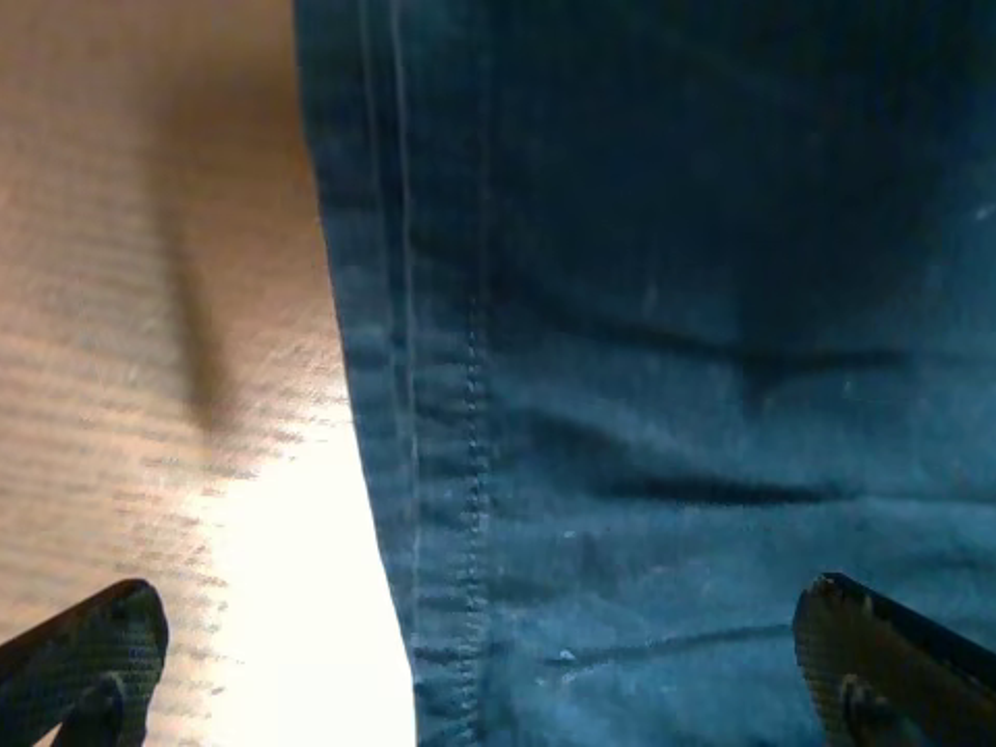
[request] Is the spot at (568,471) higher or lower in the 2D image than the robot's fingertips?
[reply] Higher.
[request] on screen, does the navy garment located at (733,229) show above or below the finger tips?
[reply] Above.
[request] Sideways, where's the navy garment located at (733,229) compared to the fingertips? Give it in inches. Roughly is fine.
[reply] Right by 2 in.
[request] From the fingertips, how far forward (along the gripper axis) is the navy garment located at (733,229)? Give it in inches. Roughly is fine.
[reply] 2 in.
